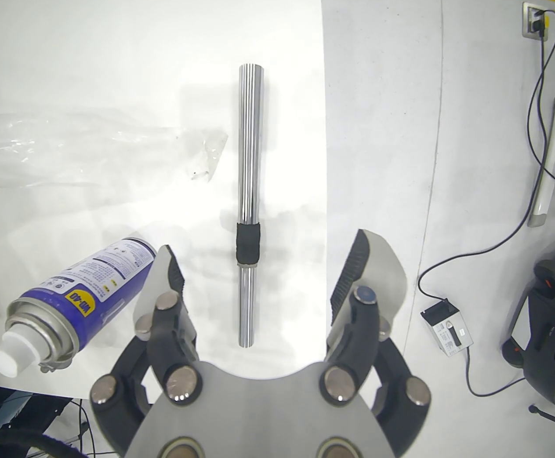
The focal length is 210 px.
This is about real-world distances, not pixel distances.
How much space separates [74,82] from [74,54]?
20 millimetres

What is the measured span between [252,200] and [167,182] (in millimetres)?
71

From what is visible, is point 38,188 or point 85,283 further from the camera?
point 38,188

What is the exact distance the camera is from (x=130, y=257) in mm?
159

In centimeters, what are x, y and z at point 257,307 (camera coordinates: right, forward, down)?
(-2.1, 20.1, 7.7)

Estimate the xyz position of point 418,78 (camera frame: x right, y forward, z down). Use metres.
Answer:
(0.465, 0.681, -0.494)

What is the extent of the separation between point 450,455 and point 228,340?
1971 mm

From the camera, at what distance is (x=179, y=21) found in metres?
0.13

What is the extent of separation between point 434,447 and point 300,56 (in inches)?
76.64

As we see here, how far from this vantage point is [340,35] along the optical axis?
652mm

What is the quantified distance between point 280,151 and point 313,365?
137mm

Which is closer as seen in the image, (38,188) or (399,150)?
(38,188)

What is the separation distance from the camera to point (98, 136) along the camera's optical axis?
0.507ft

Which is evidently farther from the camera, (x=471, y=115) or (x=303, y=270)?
(x=471, y=115)

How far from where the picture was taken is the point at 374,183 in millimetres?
767

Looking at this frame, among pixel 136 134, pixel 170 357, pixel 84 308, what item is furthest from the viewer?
pixel 136 134

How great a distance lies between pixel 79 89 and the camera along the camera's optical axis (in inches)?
5.66

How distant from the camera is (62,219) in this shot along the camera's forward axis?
176 millimetres

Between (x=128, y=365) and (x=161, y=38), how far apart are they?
194 millimetres

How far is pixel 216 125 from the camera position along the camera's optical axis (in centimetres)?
15.3

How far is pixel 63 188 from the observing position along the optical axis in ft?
0.55

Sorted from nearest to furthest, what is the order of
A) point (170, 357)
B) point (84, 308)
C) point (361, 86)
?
point (170, 357), point (84, 308), point (361, 86)

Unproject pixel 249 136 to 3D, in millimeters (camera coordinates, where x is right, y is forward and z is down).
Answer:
(-21, 147, -63)
